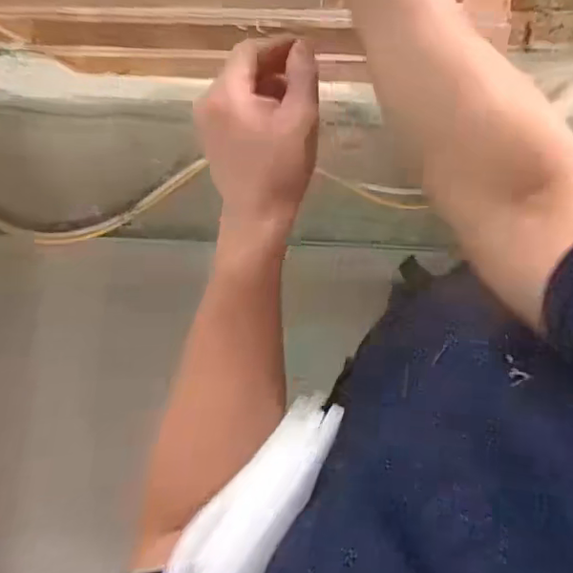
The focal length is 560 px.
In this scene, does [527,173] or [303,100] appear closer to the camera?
[527,173]

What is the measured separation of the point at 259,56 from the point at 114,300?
177.4 cm

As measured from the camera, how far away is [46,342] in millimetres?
1990

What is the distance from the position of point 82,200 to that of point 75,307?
0.412 meters

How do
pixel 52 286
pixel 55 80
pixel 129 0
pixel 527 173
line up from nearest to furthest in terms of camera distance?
pixel 527 173 → pixel 129 0 → pixel 55 80 → pixel 52 286

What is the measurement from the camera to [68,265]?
1925 mm

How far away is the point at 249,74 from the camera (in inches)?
13.40

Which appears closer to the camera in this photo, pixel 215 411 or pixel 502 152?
pixel 502 152

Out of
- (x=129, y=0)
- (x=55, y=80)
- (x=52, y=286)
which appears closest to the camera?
(x=129, y=0)

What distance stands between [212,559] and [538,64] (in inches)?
33.92

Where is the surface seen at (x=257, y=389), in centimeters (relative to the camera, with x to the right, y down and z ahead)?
(-1.6, 6.5, 38.0)

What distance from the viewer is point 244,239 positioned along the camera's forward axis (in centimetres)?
35.2

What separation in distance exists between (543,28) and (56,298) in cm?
169.1

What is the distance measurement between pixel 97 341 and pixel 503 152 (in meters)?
1.931

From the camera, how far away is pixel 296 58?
35.2 centimetres

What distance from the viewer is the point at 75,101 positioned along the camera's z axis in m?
1.502

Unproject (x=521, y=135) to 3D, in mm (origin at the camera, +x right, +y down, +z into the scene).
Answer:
(122, -79, 272)

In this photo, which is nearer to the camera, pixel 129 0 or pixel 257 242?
pixel 257 242

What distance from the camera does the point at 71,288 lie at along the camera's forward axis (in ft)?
6.511

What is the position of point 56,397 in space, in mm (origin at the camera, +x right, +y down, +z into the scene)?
(-728, 352, 2036)

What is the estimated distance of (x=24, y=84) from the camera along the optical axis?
1402 mm

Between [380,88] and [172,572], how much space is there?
11.01 inches

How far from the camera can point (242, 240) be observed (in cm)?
35.2
